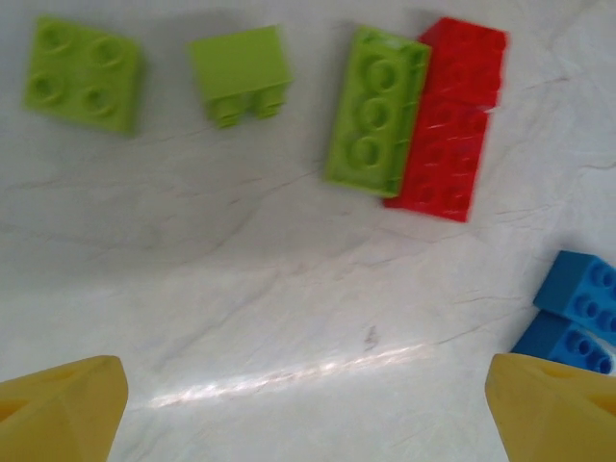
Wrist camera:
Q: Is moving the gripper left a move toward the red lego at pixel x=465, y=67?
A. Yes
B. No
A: B. No
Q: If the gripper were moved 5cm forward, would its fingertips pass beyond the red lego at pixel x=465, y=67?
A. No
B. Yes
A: A. No
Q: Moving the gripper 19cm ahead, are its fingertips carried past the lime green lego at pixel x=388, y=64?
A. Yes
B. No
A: A. Yes
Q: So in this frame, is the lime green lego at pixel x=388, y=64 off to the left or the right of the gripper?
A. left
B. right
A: B. right
